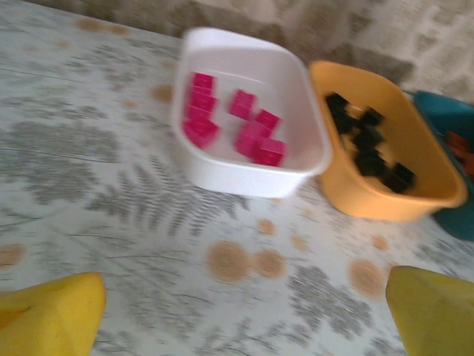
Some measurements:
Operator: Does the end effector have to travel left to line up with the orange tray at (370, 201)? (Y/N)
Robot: N
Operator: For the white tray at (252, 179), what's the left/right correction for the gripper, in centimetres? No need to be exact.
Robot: right: 1 cm
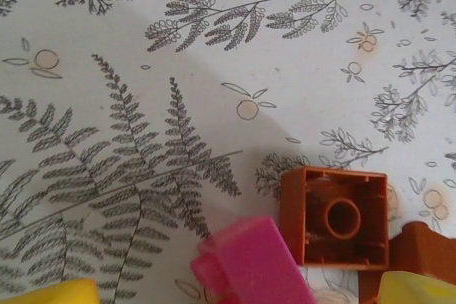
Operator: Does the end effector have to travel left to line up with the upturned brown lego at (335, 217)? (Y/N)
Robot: N
